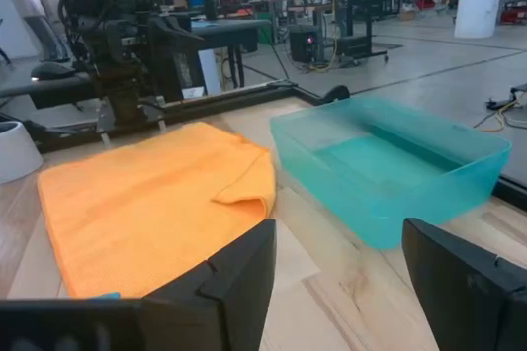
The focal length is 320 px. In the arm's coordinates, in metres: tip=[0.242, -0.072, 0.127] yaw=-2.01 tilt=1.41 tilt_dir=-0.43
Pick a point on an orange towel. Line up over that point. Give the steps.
Orange towel: at (147, 204)
Going straight down, the gripper lands: below the picture
Gap right in the picture: about -0.220 m
Gap up in the picture: about 0.244 m
Picture right, in the arm's axes = (cos(yaw), sin(yaw)) = (cos(-2.01), sin(-2.01)) = (-0.425, -0.905)
Picture up, in the arm's axes = (-sin(yaw), cos(yaw)) = (0.905, -0.425)
Move = gap right * picture right + gap up * picture up = -0.220 * (-0.425, -0.905) + 0.244 * (0.905, -0.425) = (0.314, 0.095) m
New position = tip + move = (0.242, -0.072) + (0.314, 0.095) = (0.556, 0.023) m
Length of the move = sqrt(0.314^2 + 0.095^2) = 0.328 m
Already lined up (within 0.02 m)? 0.328 >= 0.02, so no
